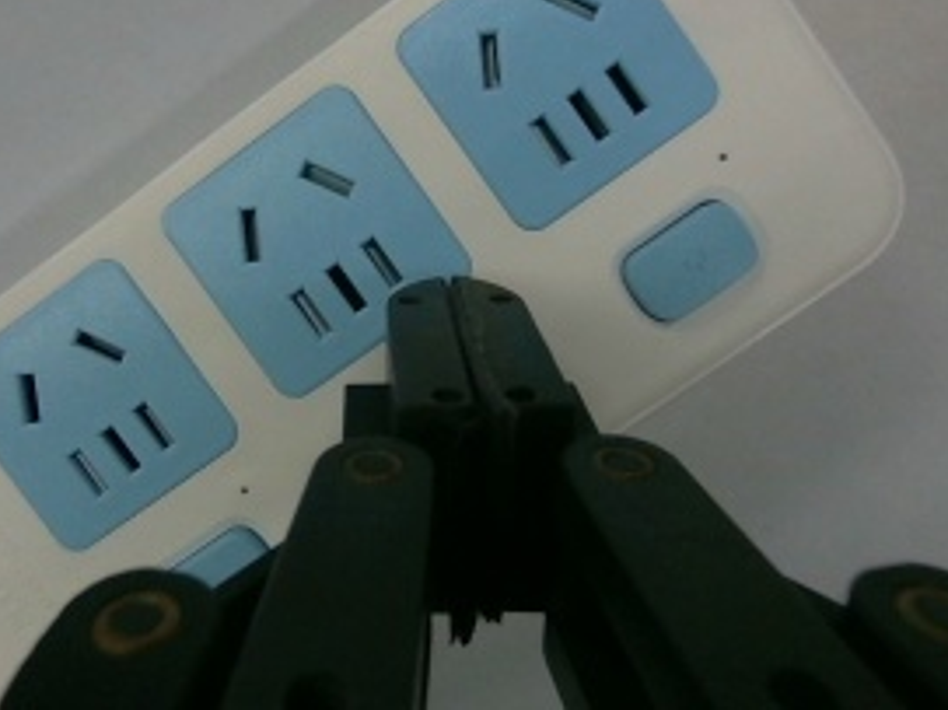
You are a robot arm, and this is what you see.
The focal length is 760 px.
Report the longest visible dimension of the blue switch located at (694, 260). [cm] Approx. 1.8 centimetres
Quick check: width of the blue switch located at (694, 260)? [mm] Approx. 11 millimetres
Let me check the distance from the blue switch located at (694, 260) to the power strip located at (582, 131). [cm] Approx. 2.4 centimetres
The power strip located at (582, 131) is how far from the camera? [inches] Approx. 4.2 inches
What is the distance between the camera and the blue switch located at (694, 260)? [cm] Approx. 10.7 centimetres
